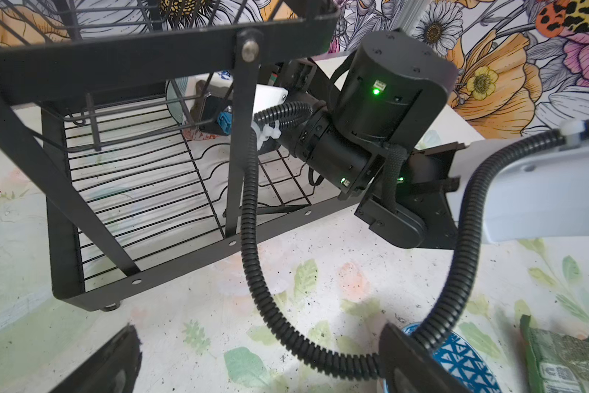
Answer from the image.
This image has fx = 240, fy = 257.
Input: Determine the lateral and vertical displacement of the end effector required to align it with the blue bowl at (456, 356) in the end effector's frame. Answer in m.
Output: Go 0.203m right and 0.157m down.
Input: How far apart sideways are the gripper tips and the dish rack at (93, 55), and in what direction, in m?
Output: 0.056m left, more or less.
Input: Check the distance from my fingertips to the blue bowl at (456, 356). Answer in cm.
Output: About 27.3cm.
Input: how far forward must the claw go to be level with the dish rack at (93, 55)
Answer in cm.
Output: That'd be 3.5cm.
